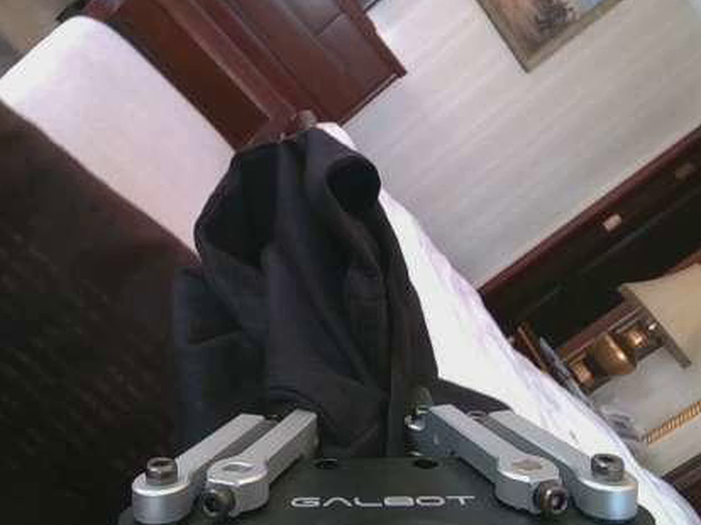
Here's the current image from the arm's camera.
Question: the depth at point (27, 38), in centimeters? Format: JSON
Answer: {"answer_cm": 207.0}

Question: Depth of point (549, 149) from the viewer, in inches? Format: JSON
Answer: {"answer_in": 151.8}

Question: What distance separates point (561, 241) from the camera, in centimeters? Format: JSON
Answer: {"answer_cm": 401.6}

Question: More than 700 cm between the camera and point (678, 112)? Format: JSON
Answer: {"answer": false}

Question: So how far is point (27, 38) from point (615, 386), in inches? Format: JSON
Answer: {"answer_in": 110.9}

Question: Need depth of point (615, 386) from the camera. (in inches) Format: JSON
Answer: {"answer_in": 124.1}

